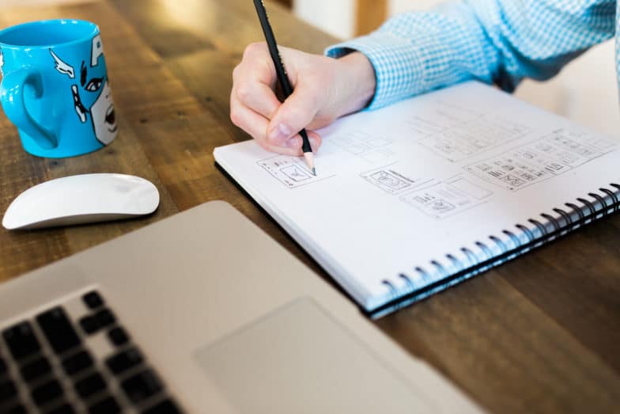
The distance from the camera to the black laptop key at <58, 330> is 45 cm.
